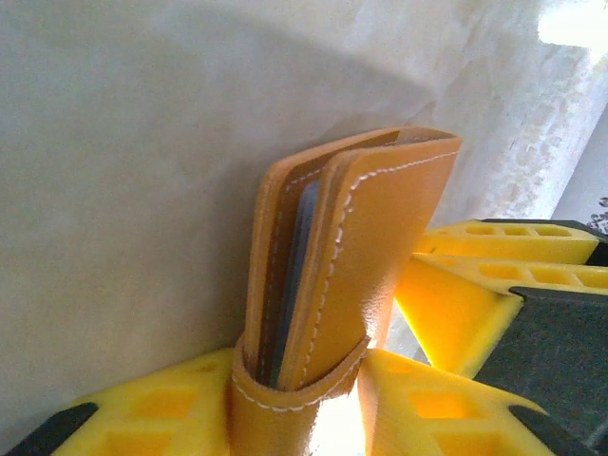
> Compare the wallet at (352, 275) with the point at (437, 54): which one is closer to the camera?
Comparing the wallet at (352, 275) with the point at (437, 54), the nearer to the camera is the wallet at (352, 275).
